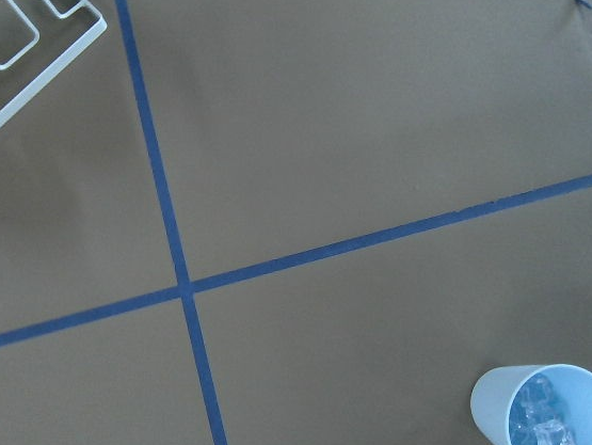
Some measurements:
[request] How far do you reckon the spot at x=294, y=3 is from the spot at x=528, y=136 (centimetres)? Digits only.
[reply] 23.5
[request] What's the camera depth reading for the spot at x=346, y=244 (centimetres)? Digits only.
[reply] 41.0
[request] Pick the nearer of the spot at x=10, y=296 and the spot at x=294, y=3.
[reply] spot at x=10, y=296
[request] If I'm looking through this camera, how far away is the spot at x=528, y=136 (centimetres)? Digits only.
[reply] 43.6
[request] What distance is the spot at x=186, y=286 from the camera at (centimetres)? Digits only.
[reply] 39.6
